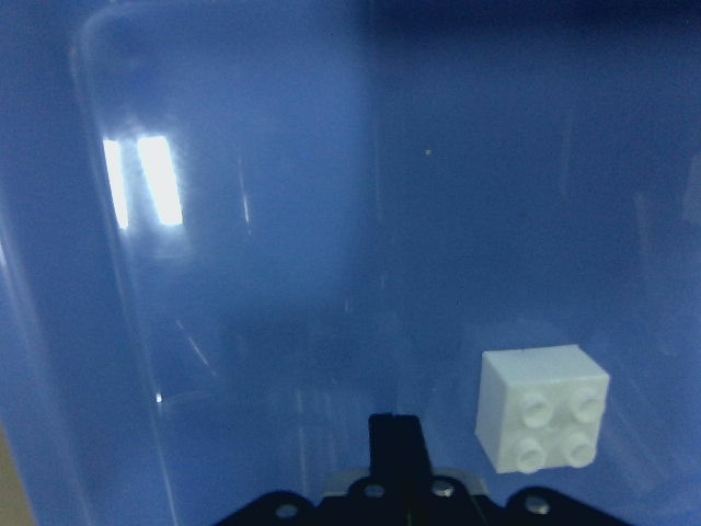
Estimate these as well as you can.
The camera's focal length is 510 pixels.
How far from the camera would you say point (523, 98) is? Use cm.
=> 13.9
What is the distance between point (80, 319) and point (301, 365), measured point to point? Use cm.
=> 6.3
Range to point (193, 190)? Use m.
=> 0.136
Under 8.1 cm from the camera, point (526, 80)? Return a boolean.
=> False
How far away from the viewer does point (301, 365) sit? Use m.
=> 0.157
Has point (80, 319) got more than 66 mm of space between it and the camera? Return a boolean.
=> True
